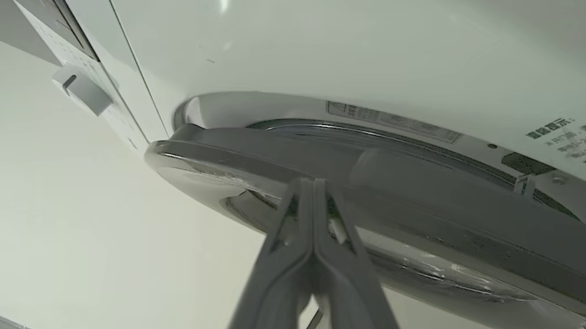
How far into the scene is the spot at pixel <35, 145>, counting from the camera?
A) 23.0 in
B) 14.8 in
C) 55.9 in
D) 35.9 in

C

How far into the scene is the spot at pixel <529, 90>, counting from the camera?
A) 10.9 in
B) 5.1 in
C) 23.3 in

B

How far into the scene is the spot at pixel <47, 117>, counting from the camera?
A) 52.9 in
B) 33.4 in

A

